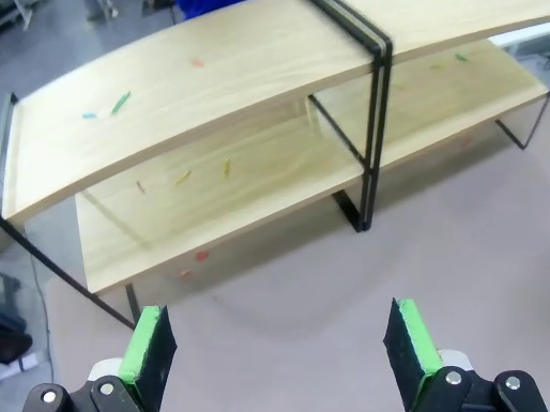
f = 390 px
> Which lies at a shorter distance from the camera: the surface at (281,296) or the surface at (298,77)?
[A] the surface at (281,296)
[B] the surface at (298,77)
B
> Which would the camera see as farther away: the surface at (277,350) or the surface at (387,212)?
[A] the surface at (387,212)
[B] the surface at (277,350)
A
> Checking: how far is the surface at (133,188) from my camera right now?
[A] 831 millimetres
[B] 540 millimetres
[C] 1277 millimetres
B
